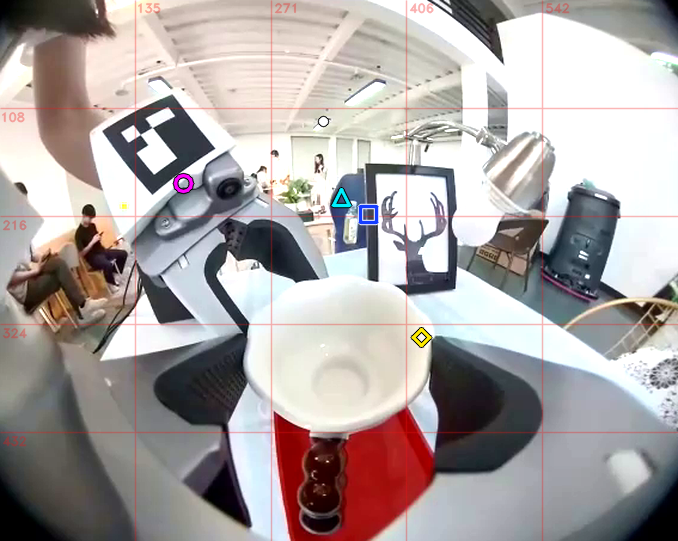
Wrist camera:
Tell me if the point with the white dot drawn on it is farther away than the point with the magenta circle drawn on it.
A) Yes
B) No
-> A)
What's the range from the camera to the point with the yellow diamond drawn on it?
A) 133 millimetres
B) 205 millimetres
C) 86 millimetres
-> C)
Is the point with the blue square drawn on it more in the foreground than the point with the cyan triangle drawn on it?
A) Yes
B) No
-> A)
